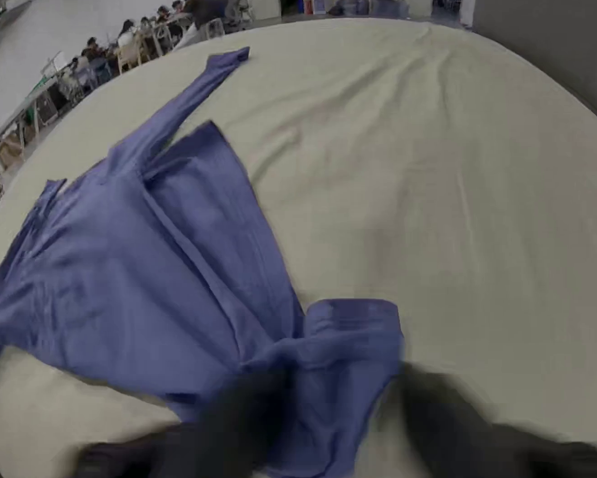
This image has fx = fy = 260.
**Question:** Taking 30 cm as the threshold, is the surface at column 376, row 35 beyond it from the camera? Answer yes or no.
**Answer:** Yes.

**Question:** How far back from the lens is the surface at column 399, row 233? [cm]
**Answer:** Approx. 16.5 cm.

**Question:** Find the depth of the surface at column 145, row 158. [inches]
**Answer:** Approx. 10.8 in.

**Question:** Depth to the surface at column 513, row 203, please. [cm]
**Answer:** Approx. 16.3 cm.

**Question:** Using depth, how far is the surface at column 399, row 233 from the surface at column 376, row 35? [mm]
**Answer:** Approx. 685 mm.

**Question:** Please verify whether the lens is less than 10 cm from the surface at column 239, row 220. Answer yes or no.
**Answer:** No.

